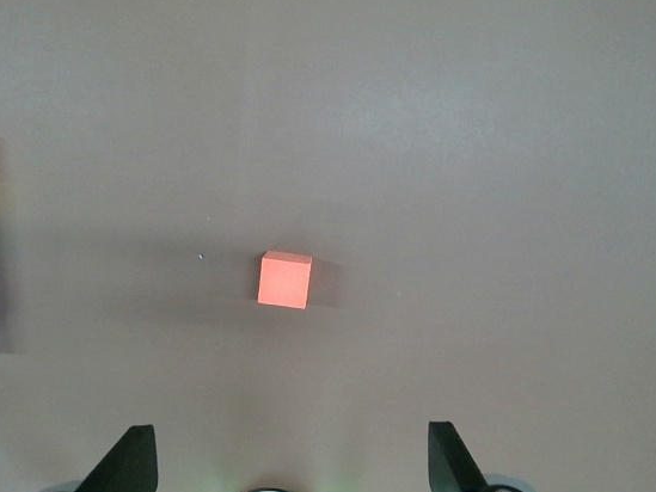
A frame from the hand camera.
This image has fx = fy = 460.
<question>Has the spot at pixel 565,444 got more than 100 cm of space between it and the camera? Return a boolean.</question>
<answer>False</answer>
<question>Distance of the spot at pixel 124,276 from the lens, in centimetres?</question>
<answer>65.3 cm</answer>
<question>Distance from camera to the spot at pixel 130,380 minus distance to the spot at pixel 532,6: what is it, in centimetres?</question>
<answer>9.4 cm</answer>
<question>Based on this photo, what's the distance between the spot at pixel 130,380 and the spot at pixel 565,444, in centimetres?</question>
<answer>66.2 cm</answer>
